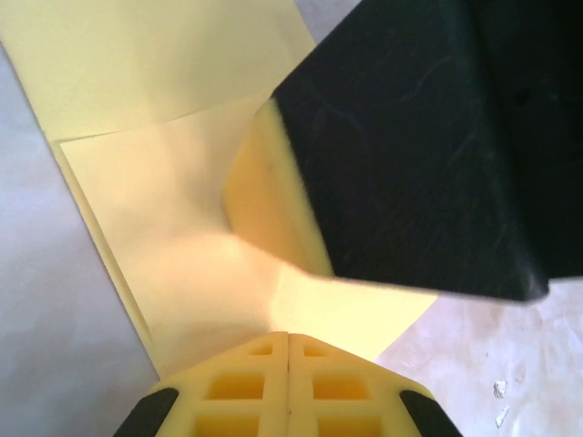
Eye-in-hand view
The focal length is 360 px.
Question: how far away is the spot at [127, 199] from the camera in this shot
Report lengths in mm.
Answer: around 87 mm

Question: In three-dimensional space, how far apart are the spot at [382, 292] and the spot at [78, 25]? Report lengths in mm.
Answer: around 118 mm

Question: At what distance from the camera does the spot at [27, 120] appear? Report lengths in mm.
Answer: around 80 mm

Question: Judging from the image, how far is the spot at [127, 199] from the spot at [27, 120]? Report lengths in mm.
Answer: around 27 mm

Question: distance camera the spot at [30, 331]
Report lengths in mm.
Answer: around 72 mm

